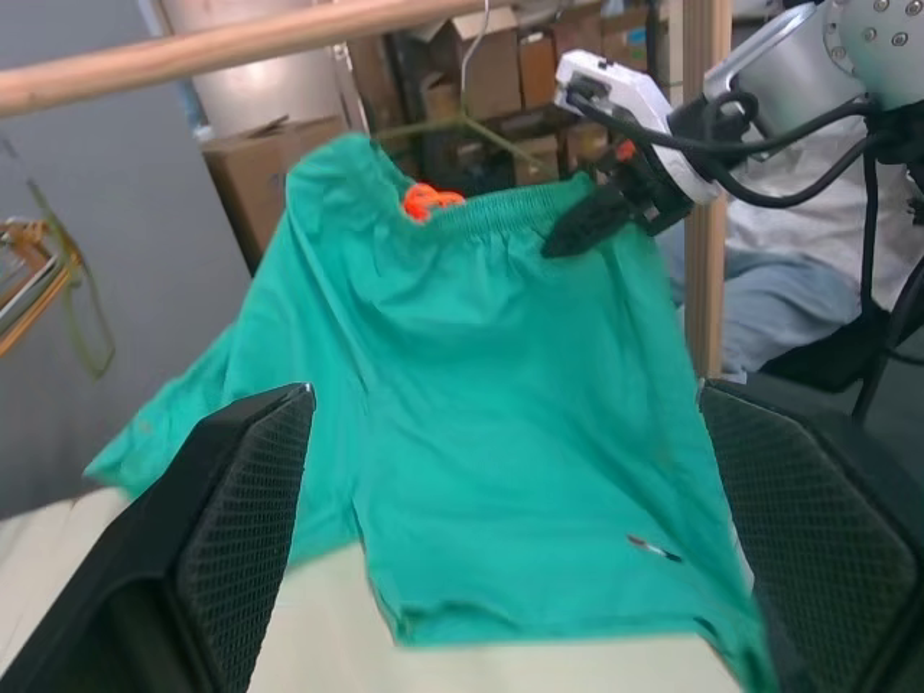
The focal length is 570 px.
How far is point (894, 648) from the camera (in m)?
0.062
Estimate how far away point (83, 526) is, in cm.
47.6
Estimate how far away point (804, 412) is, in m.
0.076
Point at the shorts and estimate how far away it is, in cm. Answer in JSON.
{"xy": [491, 417], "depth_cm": 43.7}
